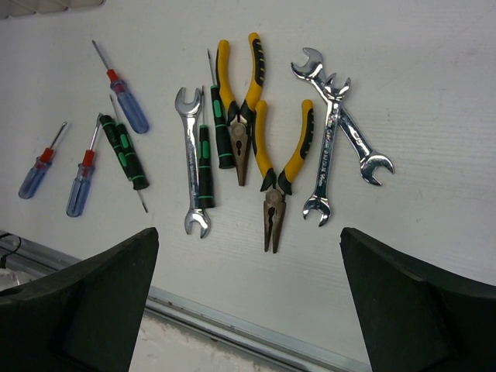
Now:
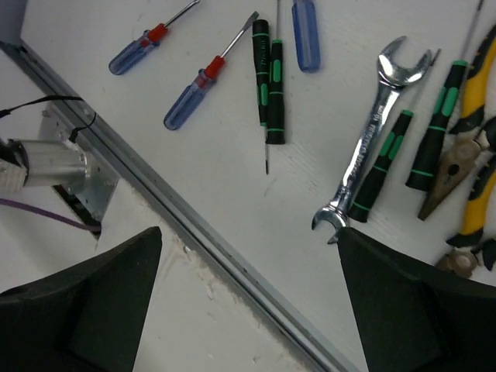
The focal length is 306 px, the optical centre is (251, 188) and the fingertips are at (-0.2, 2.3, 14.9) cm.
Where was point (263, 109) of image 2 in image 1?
[126, 169]
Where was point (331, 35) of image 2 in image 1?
[148, 106]
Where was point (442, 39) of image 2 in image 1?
[202, 80]
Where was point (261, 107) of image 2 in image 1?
[124, 168]
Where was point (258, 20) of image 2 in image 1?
[102, 116]
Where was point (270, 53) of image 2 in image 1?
[118, 132]
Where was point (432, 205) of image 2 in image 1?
[241, 172]
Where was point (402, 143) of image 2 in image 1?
[210, 146]
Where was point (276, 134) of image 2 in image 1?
[138, 180]
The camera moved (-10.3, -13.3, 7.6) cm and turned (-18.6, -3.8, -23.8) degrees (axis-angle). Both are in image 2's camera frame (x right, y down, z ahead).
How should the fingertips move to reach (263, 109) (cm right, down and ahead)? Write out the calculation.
In image 1: (126, 169)
Lens distortion: small
Corrected for the turn = (126, 169) rotated by (18.6, 3.8, 23.8) degrees = (178, 17)
Disparity in y = 17 - 109 = -92 px
Pixels from centre = 17 - 188 = -171 px
Depth = (focal length × move down - pixels from centre × move ahead) / disparity = (306 × (-13.3) - (-171) × 7.6) / (-92) = (-4069.8 - (-1299.6)) / (-92) = -2770.2 / (-92) = 30.1 cm
Right of the camera = (x - centre x) × depth / focal length = (263 - 251) × 30.1 / 306 = 1.2 cm
Down from the camera = (y - centre y) × depth / focal length = (109 - 188) × 30.1 / 306 = -7.8 cm
Offset = (right, down, depth) - fingertips = (1.2, -7.8, 30.1) - (-0.2, 2.3, 14.9) = (1.4, -10.1, 15.2) cm
Is that point where the fingertips would close? no
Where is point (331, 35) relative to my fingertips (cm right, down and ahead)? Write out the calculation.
In image 1: (148, 106)
Lens distortion: small
Corrected for the turn = (148, 106) rotated by (18.6, 3.8, 23.8) degrees = (224, -49)
Disparity in x = 224 - 331 = -107 px
Pixels from centre = 224 - 251 = -27 px
Depth = (focal length × move right - pixels from centre × move ahead) / disparity = (306 × (-10.3) - (-27) × 7.6) / (-107) = (-3151.8 - (-205.2)) / (-107) = -2946.6 / (-107) = 27.5 cm
Right of the camera ≈ 7.2 cm
Down from the camera ≈ -13.9 cm
Offset = (right, down, depth) - fingertips = (7.2, -13.9, 27.5) - (-0.2, 2.3, 14.9) = (7.4, -16.2, 12.6) cm
Is that point where the fingertips would close? no
